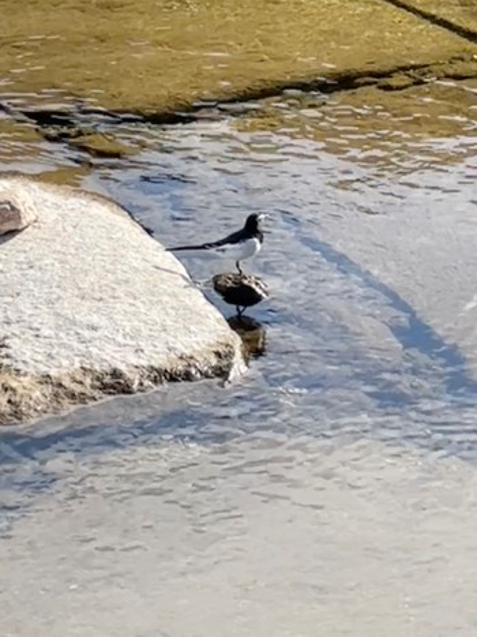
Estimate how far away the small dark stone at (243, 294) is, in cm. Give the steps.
Edge pixels: (224, 272), (256, 305)
Physical size ~ 13.3 cm
Size in pixels = sqrt((256 - 224)**2 + (305 - 272)**2) = 46 px
Focal length ~ 1510 px
Depth = focal length * physical size / size in pixels = 1510 * 13.3 / 46 = 436.6 cm
